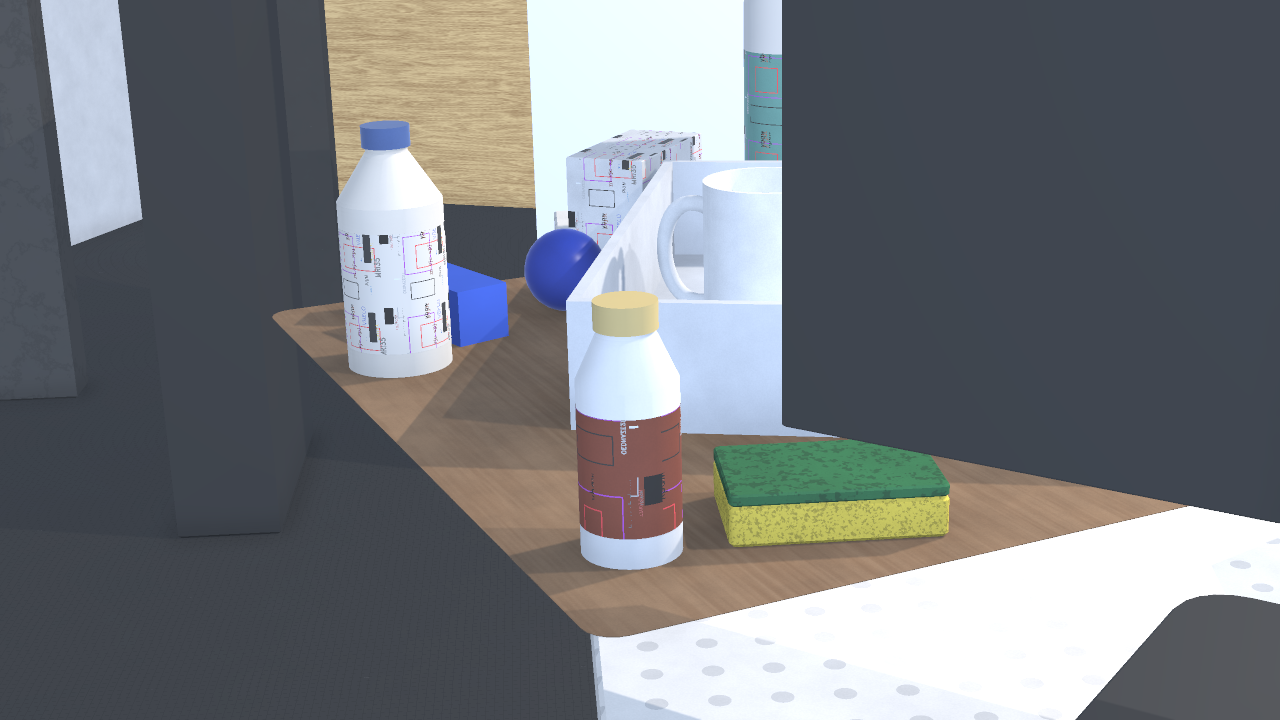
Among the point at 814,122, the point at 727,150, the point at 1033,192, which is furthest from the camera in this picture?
the point at 727,150

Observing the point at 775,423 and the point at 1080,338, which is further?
the point at 775,423

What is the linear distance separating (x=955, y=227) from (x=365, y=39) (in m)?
3.92

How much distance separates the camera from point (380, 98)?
4.46 metres

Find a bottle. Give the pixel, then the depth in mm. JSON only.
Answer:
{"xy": [393, 260], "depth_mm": 1061}

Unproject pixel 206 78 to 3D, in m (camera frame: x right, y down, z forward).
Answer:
(-0.557, -0.362, 2.254)

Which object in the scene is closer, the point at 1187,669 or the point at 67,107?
the point at 1187,669

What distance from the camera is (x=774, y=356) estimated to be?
0.95 m

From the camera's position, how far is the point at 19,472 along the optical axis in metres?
2.71

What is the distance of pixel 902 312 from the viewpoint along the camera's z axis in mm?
695

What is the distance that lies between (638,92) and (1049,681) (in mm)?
1826

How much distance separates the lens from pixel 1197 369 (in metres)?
0.63

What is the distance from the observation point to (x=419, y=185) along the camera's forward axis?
1066 millimetres

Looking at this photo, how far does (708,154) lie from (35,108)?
3.870 ft

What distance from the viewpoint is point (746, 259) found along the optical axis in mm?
1046

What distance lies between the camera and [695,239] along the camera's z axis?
1347mm

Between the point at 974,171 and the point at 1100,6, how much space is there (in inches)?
3.07

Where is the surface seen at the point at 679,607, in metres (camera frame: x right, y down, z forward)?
(0.017, 0.108, 0.763)
